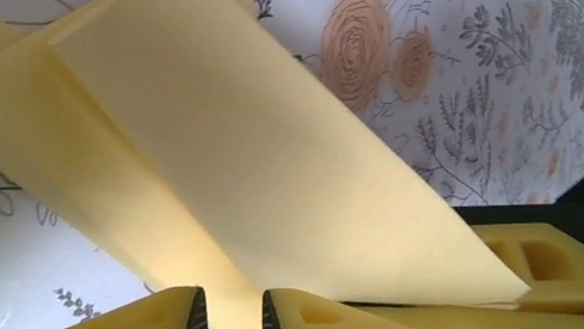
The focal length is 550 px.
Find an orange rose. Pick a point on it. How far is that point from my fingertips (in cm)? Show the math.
Where the fingertips would meet: pixel (235, 312), depth: about 9.4 cm
Orange rose: pixel (412, 65), depth: about 20.5 cm
Forward = object depth - fingertip depth = 20.5 - 9.4 = 11.1 cm
Right of the fingertips: about 6.8 cm
Down from the fingertips: about -5.2 cm
Straight-line distance = sqrt(forward^2 + right^2 + down^2) = sqrt(11.1^2 + 6.8^2 + (-5.2)^2) = 14.0 cm
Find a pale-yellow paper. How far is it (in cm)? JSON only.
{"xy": [153, 117], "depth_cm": 10.4}
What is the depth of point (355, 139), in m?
0.11
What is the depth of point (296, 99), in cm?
10.9
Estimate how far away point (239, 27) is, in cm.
10.7
